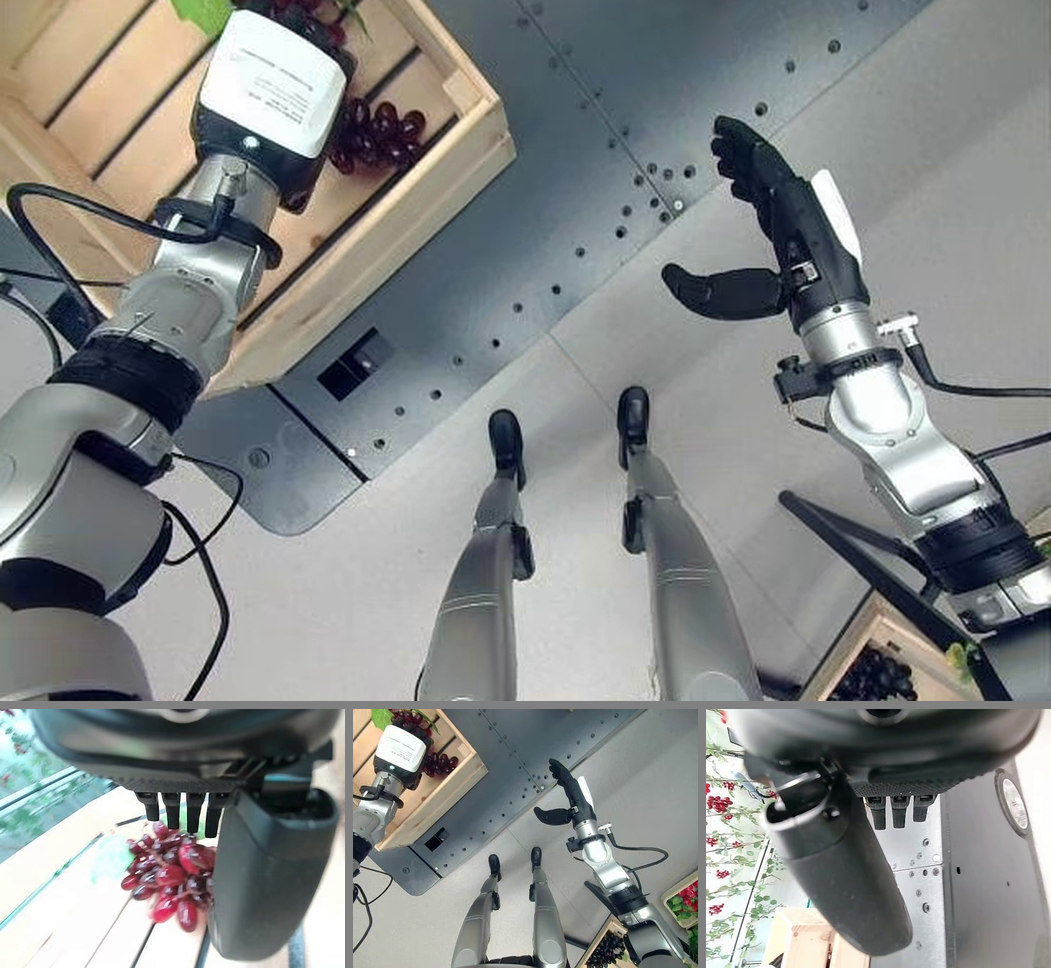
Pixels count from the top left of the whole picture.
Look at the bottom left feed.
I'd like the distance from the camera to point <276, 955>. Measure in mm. Roughly 110 millimeters from the viewpoint.
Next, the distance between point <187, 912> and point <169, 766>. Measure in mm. They're about 119 millimeters apart.
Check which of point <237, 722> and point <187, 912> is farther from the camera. Point <187, 912>, it's more distant.
